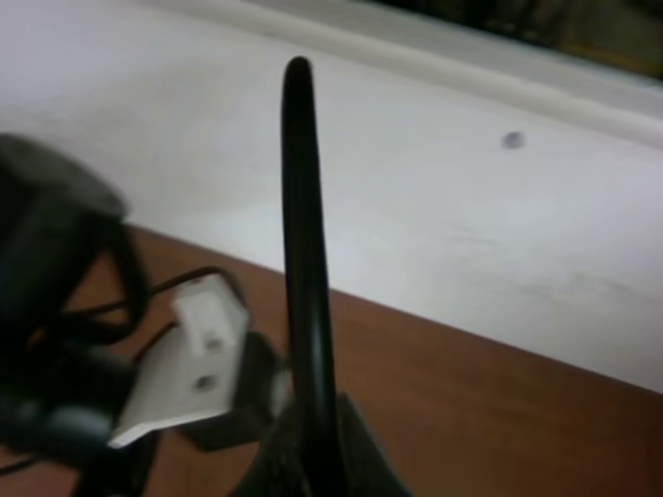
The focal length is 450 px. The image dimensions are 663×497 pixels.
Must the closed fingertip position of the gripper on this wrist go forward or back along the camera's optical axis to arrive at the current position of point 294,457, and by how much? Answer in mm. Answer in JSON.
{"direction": "back", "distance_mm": 30}

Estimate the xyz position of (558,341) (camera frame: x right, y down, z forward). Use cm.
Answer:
(31.4, 12.9, 62.3)

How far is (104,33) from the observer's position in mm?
434

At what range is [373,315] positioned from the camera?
0.660 metres

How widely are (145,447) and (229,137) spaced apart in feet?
1.197

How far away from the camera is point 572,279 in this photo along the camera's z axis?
522 millimetres

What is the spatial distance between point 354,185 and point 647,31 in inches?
11.42

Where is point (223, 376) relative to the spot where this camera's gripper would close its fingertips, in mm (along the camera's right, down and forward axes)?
(-43, 17, 87)

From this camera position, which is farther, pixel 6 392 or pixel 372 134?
pixel 372 134

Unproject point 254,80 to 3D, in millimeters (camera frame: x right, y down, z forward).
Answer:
(-74, -162, 431)

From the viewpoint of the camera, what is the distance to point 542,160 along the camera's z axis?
1.361ft

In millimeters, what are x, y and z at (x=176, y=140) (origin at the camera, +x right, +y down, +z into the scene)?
(-182, -127, 520)

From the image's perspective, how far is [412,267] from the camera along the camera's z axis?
58.3 cm

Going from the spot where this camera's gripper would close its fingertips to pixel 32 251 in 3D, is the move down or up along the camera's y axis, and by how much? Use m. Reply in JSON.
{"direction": "up", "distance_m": 0.033}

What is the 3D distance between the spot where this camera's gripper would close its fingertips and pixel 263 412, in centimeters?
9.3

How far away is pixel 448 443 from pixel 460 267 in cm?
22.4

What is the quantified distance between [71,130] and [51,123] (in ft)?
0.083

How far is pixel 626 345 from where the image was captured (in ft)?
1.936

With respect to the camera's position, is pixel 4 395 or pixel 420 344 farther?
pixel 420 344

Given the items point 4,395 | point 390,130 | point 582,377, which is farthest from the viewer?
point 582,377

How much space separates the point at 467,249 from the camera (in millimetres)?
531

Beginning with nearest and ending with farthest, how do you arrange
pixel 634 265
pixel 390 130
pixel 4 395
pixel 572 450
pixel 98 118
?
pixel 4 395 → pixel 390 130 → pixel 634 265 → pixel 98 118 → pixel 572 450

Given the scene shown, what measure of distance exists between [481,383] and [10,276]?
23.18 inches

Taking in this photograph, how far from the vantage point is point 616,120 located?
1.230 feet

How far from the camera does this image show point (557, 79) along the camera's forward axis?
0.375 m

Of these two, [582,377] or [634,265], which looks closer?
[634,265]

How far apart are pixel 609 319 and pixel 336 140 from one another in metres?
0.408
